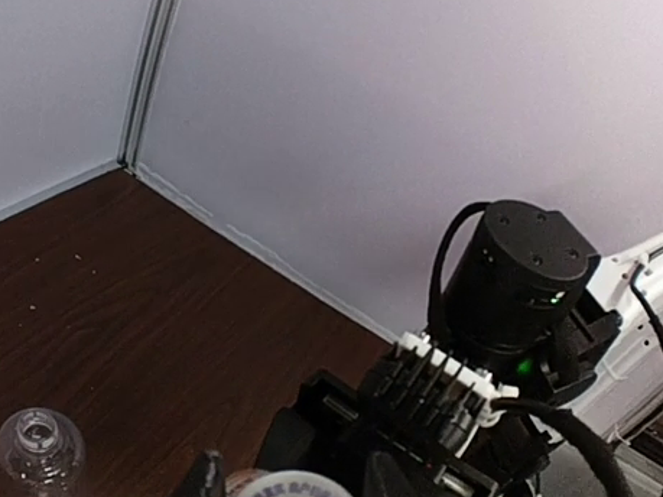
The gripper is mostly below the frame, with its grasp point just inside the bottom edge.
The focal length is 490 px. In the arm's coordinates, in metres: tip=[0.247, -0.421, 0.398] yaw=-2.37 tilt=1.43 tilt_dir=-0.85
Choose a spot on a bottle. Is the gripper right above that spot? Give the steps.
Bottle: pixel (39, 444)
Where the gripper would land: (294, 475)
Offset right in the image: about -0.104 m
Offset up in the image: about 0.098 m
Image right, in the arm's axes = (cos(yaw), sin(yaw)) = (cos(-2.37), sin(-2.37)) = (-0.717, -0.697)
Image up, in the arm's axes = (-sin(yaw), cos(yaw)) = (0.697, -0.717)
Move = offset right * image right + offset up * image up = -0.104 * (-0.717, -0.697) + 0.098 * (0.697, -0.717) = (0.143, 0.002) m
Target = tip + move = (0.247, -0.421) + (0.143, 0.002) = (0.390, -0.419) m
Distance to move = sqrt(0.143^2 + 0.002^2) = 0.143 m
Lined up (within 0.02 m)? 0.143 >= 0.02, so no
